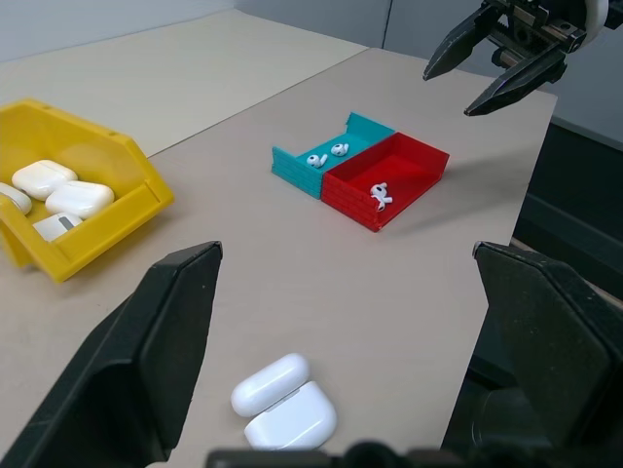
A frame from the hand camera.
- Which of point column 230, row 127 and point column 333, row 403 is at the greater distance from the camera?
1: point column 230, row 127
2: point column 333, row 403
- 1
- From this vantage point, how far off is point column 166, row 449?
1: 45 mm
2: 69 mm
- 2
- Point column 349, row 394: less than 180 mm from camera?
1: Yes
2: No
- 2
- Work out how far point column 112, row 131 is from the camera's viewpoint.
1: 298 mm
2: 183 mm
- 1
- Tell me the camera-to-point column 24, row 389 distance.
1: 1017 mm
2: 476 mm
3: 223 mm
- 3
